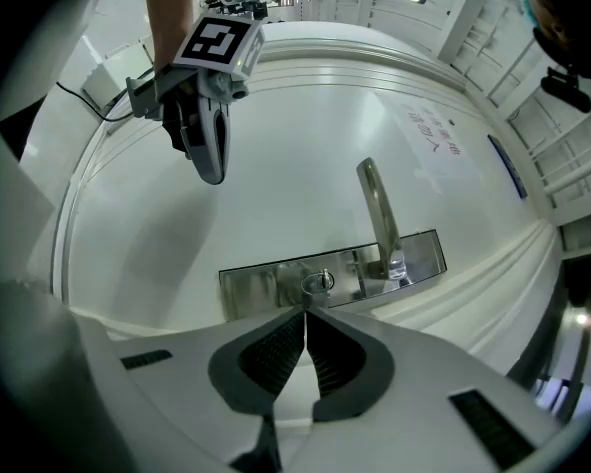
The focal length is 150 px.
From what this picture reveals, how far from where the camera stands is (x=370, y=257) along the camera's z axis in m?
0.180

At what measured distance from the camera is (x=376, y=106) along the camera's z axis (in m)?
0.268

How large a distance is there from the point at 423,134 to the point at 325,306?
0.420 metres

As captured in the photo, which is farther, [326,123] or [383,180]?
[326,123]

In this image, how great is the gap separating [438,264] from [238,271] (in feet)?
0.960

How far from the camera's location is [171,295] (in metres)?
0.191

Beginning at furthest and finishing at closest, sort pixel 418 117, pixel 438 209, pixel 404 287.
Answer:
pixel 418 117 → pixel 438 209 → pixel 404 287

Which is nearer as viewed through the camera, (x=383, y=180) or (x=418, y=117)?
(x=383, y=180)

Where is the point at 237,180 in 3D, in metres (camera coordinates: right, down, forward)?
(-0.096, -0.092, 0.234)

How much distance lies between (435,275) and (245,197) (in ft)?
1.029

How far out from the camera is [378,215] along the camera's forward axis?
0.136 m

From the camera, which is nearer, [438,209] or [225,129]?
[225,129]

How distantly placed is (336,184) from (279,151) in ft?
0.383

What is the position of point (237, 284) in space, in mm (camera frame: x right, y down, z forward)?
(-75, 62, 185)

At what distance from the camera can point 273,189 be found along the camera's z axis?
22.5 cm

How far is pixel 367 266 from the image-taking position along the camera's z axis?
173mm

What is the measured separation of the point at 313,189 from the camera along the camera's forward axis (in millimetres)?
221

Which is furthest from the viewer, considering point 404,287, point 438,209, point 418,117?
point 418,117

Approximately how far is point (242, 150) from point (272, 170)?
0.080 meters

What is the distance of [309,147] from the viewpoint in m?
0.242

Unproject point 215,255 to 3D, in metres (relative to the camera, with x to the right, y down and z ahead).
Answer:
(-0.115, 0.027, 0.205)

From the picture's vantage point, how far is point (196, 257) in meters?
0.206

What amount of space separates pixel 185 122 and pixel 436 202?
15.04 inches
